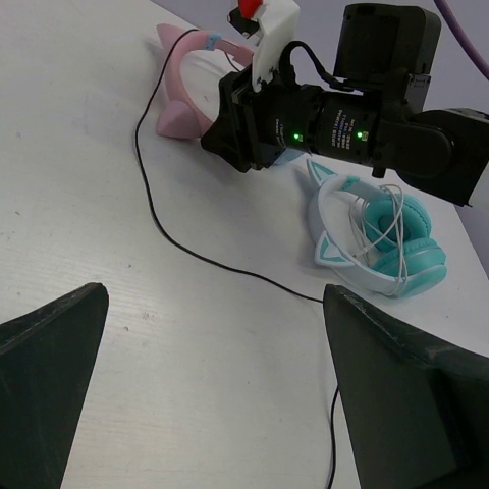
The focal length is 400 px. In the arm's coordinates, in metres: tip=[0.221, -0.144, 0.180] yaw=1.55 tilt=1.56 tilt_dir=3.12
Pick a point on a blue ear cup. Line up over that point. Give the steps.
Blue ear cup: pixel (424, 255)
Spot straight below the gripper: (77, 408)
Error right in the picture ~ 0.340 m
Error up in the picture ~ 0.217 m
Picture right, in the arm's axes = (cos(yaw), sin(yaw)) = (cos(1.55), sin(1.55)) = (0.021, 1.000)
Picture up, in the arm's axes = (-sin(yaw), cos(yaw)) = (-1.000, 0.021)
Move = error right * picture right + error up * picture up = 0.340 * (0.021, 1.000) + 0.217 * (-1.000, 0.021) = (-0.210, 0.345) m
New position = tip + move = (0.221, -0.144) + (-0.210, 0.345) = (0.011, 0.201) m
Distance to move = sqrt((-0.210)**2 + 0.345**2) = 0.404 m
Lined up before moving (within 0.02 m)? 0.404 >= 0.02, so no
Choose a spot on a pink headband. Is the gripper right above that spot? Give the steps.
Pink headband: pixel (181, 121)
Spot straight below the gripper: (77, 408)
Error right in the picture ~ 0.030 m
Error up in the picture ~ 0.303 m
Picture right, in the arm's axes = (cos(yaw), sin(yaw)) = (cos(1.55), sin(1.55)) = (0.021, 1.000)
Picture up, in the arm's axes = (-sin(yaw), cos(yaw)) = (-1.000, 0.021)
Move = error right * picture right + error up * picture up = 0.030 * (0.021, 1.000) + 0.303 * (-1.000, 0.021) = (-0.302, 0.036) m
New position = tip + move = (0.221, -0.144) + (-0.302, 0.036) = (-0.081, -0.108) m
Distance to move = sqrt((-0.302)**2 + 0.036**2) = 0.304 m
Lined up (within 0.02 m)? 0.304 >= 0.02, so no
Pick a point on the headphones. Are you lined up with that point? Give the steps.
Headphones: pixel (392, 221)
Spot straight below the gripper: (77, 408)
Error right in the picture ~ 0.327 m
Error up in the picture ~ 0.280 m
Picture right, in the arm's axes = (cos(yaw), sin(yaw)) = (cos(1.55), sin(1.55)) = (0.021, 1.000)
Picture up, in the arm's axes = (-sin(yaw), cos(yaw)) = (-1.000, 0.021)
Move = error right * picture right + error up * picture up = 0.327 * (0.021, 1.000) + 0.280 * (-1.000, 0.021) = (-0.273, 0.333) m
New position = tip + move = (0.221, -0.144) + (-0.273, 0.333) = (-0.052, 0.189) m
Distance to move = sqrt((-0.273)**2 + 0.333**2) = 0.431 m
Lined up (within 0.02 m)? 0.431 >= 0.02, so no
